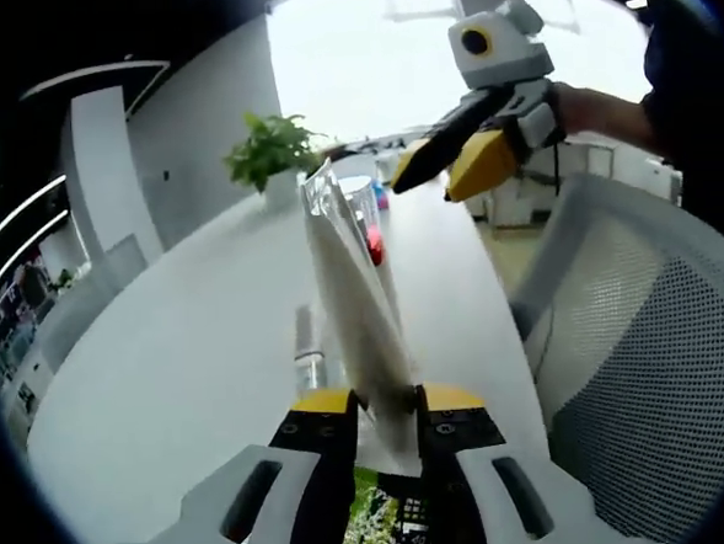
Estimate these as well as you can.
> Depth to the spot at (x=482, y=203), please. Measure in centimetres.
202.5
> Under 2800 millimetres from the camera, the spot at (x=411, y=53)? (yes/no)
yes
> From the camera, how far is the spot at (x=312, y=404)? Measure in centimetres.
9.2
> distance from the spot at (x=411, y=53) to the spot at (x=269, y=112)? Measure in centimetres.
131.9
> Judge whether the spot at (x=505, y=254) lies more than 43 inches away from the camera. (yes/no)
yes
